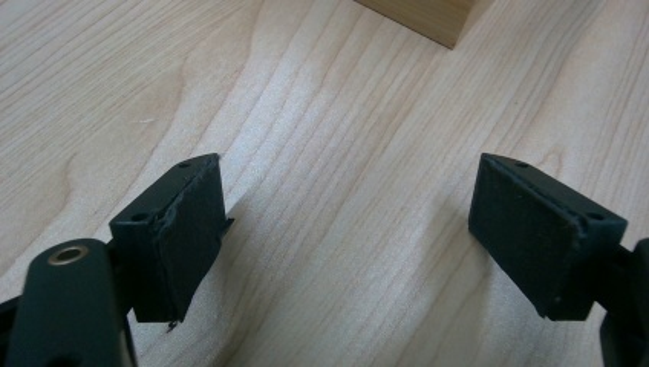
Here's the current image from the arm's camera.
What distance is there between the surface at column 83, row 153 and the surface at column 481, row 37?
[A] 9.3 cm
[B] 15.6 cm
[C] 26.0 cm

B

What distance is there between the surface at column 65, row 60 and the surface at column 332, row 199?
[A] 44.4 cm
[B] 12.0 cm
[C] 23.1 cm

B

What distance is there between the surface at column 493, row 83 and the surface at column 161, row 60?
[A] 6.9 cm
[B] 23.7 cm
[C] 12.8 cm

C

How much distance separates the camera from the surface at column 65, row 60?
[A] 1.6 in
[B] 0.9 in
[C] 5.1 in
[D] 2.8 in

C

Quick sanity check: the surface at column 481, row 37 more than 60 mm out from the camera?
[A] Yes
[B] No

A

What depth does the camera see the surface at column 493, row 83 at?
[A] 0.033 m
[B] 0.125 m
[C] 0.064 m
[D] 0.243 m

B

